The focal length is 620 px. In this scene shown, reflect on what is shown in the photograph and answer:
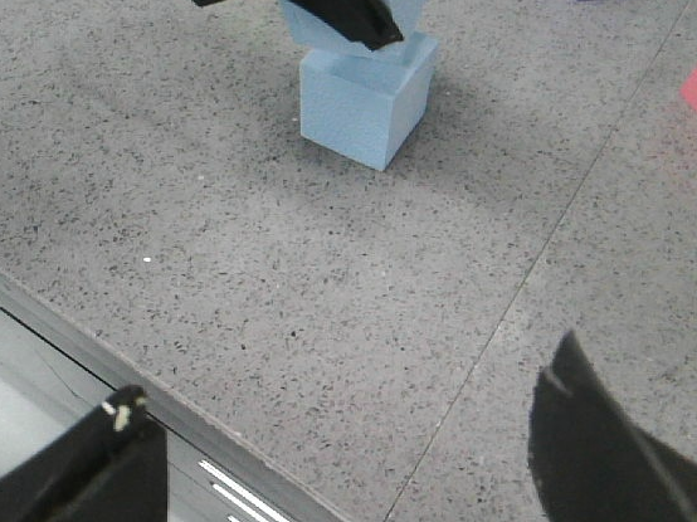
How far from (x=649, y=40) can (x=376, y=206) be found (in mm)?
263

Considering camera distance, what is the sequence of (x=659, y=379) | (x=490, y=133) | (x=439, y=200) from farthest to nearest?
(x=490, y=133) > (x=439, y=200) > (x=659, y=379)

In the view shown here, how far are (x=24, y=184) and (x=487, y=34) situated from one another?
33.2cm

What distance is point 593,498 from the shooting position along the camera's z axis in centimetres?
9.2

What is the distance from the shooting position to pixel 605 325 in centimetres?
33.5

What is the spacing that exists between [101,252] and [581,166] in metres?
0.293

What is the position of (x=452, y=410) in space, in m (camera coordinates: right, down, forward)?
(0.050, 0.073, 0.303)

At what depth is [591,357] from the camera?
32.4cm

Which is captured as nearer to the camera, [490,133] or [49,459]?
[49,459]

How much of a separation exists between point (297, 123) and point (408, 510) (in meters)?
0.241

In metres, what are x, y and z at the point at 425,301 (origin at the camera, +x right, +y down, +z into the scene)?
(0.042, 0.022, 0.335)

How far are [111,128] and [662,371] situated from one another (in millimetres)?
344

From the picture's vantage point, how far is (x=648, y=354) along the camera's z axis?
0.327 metres

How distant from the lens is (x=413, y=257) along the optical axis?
0.350 meters

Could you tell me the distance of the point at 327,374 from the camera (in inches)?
12.15

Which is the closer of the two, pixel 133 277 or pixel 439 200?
pixel 133 277

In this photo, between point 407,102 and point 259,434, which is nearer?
point 259,434

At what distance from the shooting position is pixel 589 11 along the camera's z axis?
482 millimetres

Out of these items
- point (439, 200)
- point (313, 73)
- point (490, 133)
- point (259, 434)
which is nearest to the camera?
point (259, 434)

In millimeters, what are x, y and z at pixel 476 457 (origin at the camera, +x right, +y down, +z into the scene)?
(59, 91, 292)

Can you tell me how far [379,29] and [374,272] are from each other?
0.126 m

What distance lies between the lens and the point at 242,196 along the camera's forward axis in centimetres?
36.5

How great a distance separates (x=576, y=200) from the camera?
14.95 inches
